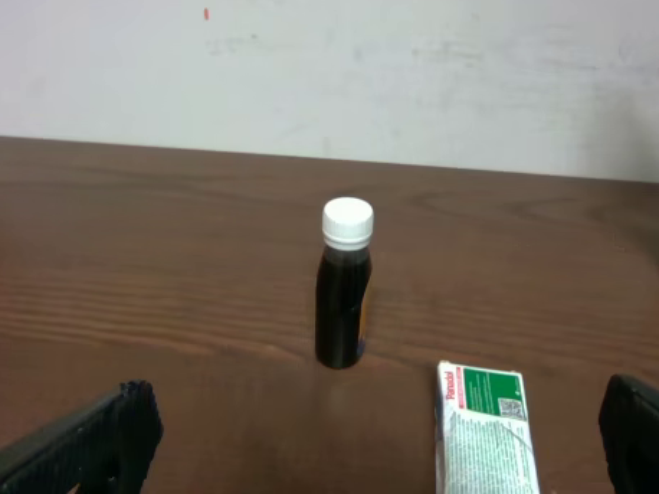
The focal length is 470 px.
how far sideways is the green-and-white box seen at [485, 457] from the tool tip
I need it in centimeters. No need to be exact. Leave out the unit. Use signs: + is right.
+6
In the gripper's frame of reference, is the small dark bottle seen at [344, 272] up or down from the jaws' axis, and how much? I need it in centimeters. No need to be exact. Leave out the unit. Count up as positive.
-7
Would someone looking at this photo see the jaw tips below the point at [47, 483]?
No.
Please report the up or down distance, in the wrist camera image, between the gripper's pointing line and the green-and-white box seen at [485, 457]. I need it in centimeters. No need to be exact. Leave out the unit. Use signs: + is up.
-13
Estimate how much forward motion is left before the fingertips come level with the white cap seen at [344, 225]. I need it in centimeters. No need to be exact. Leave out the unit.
17
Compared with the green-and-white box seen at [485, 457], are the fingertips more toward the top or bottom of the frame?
Top.
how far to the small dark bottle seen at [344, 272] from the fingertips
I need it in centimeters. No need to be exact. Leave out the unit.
19
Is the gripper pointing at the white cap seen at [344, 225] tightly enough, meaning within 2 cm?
No.
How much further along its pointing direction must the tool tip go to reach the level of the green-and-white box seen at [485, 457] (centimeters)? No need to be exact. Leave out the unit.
9
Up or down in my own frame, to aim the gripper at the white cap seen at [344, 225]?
down
